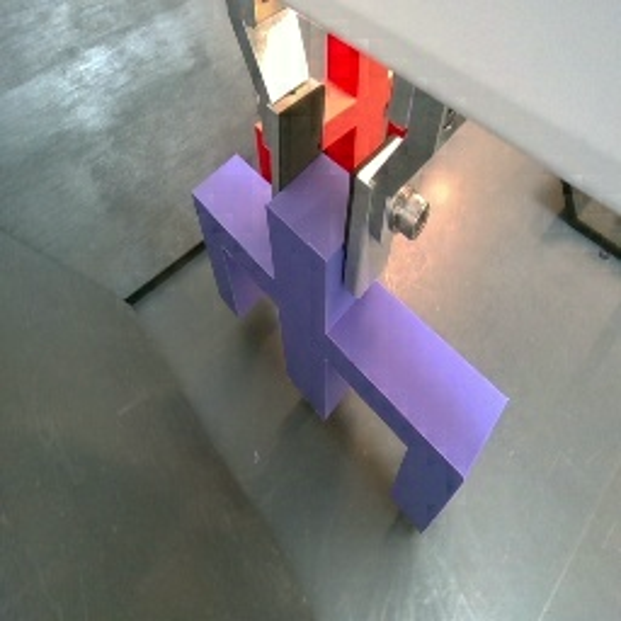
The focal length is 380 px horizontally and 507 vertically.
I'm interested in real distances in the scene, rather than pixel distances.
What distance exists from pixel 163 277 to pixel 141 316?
0.03 meters

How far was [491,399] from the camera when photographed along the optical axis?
14.6 cm

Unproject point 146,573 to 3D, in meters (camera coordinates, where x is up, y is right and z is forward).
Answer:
(-0.072, -0.058, 0.138)

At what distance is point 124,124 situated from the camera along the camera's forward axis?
0.26 metres

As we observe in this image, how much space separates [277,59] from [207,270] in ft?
0.56

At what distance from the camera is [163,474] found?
0.17 meters

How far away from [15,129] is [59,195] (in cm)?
3.6

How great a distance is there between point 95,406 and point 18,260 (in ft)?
0.31

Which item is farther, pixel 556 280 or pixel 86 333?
pixel 556 280

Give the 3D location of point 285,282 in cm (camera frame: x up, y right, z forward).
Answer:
(1.0, -0.8, 16.5)

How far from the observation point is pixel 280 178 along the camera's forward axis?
145mm

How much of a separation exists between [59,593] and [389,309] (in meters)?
0.14

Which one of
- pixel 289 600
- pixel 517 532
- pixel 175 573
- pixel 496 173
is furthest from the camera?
pixel 496 173

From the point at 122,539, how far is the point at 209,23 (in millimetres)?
269

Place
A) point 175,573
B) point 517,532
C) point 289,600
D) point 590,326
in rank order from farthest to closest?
point 590,326 → point 517,532 → point 289,600 → point 175,573

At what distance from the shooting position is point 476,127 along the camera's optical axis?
345 millimetres

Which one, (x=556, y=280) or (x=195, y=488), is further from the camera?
(x=556, y=280)

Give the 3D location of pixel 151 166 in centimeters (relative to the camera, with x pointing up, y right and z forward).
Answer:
(7.8, -10.8, 26.8)

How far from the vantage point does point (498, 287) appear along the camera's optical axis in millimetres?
262

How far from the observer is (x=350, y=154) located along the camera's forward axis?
282 millimetres

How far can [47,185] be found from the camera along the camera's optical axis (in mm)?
242

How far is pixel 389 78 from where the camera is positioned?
0.877 feet
